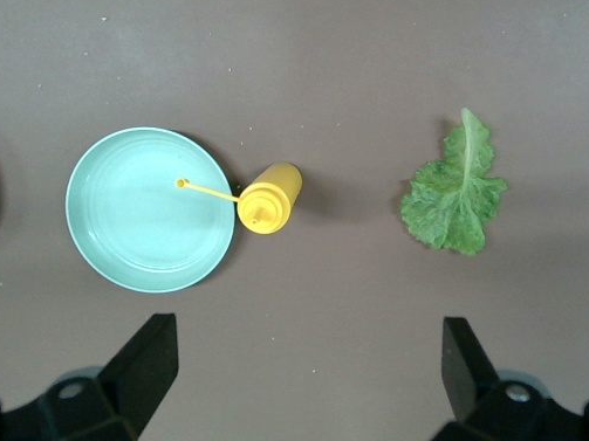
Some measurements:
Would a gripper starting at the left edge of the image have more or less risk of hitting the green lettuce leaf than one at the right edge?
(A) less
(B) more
(A)
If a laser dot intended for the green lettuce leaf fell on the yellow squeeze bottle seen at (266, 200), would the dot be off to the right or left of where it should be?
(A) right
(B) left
(B)
